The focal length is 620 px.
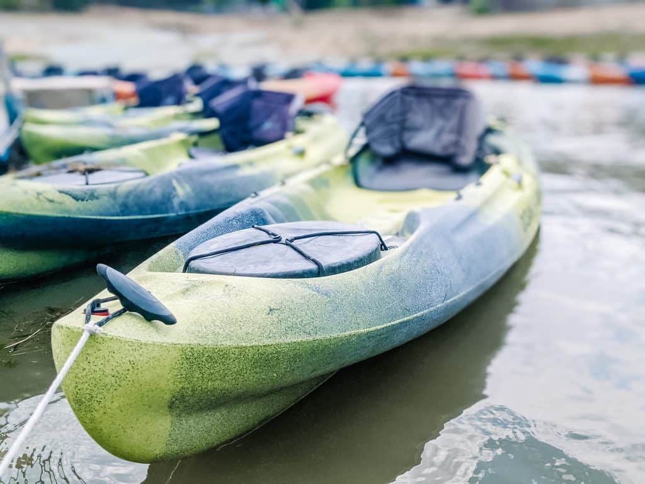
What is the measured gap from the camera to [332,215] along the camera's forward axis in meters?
4.41

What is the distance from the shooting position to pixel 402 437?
284cm

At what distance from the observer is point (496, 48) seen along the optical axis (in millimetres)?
21781

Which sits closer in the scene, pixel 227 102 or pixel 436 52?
pixel 227 102

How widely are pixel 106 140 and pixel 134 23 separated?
26.0 meters

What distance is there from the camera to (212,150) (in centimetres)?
646

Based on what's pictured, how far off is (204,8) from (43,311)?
34.8 m

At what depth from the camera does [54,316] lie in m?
3.76

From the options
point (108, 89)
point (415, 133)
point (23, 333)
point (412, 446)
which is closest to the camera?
point (412, 446)

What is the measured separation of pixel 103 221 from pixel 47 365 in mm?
1311

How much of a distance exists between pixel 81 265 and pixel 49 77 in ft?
29.1

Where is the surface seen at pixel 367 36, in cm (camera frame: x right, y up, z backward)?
(189, 862, -2603)

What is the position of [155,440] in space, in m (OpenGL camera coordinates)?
(-0.60, -0.71, -2.24)

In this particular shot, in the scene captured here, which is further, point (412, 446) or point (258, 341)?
point (412, 446)

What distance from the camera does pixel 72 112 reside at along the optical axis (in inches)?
295

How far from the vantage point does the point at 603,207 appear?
6.15 metres

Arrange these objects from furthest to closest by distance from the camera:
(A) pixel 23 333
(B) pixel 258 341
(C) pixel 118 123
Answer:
1. (C) pixel 118 123
2. (A) pixel 23 333
3. (B) pixel 258 341

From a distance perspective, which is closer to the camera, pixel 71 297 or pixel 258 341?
pixel 258 341

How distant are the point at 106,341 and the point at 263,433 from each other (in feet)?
3.34

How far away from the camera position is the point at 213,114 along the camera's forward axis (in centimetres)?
665

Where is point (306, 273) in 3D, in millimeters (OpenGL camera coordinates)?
(-69, -136, -2664)

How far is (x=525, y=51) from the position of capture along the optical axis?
21.2 meters

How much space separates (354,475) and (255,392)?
0.57 metres
